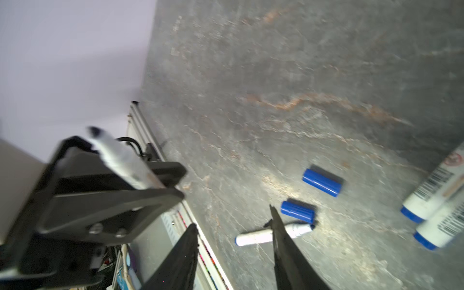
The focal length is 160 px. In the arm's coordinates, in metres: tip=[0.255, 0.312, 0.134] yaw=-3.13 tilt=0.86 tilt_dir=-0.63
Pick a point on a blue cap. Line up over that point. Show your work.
Blue cap: at (303, 213)
Spot straight below the gripper: (306, 187)
Offset right in the picture ~ 0.000 m
Offset up in the picture ~ -0.025 m
Picture right, in the arm's axes = (cos(yaw), sin(yaw)) = (cos(-3.13), sin(-3.13)) = (-1.000, -0.012)
Picture up, in the arm's axes = (-sin(yaw), cos(yaw)) = (0.012, -1.000)
Move = offset right * picture right + offset up * picture up = 0.000 * (-1.000, -0.012) + (-0.025) * (0.012, -1.000) = (0.000, 0.025) m
Target = tip + move = (0.255, 0.312) + (0.000, 0.025) = (0.255, 0.337) m
Length of the move = sqrt(0.000**2 + 0.025**2) = 0.025 m
Lined up to begin with (within 0.02 m)? 0.025 >= 0.02, so no
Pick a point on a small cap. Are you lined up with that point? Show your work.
Small cap: at (418, 220)
Spot straight below the gripper: (306, 187)
Offset right in the picture ~ 0.083 m
Offset up in the picture ~ -0.006 m
Picture right, in the arm's axes = (cos(yaw), sin(yaw)) = (cos(-3.13), sin(-3.13)) = (-1.000, -0.012)
Picture up, in the arm's axes = (-sin(yaw), cos(yaw)) = (0.012, -1.000)
Move = offset right * picture right + offset up * picture up = 0.083 * (-1.000, -0.012) + (-0.006) * (0.012, -1.000) = (-0.083, 0.005) m
Target = tip + move = (0.255, 0.312) + (-0.083, 0.005) = (0.172, 0.317) m
Length of the move = sqrt((-0.083)**2 + 0.005**2) = 0.083 m
Lined up (within 0.02 m)? 0.083 >= 0.02, so no
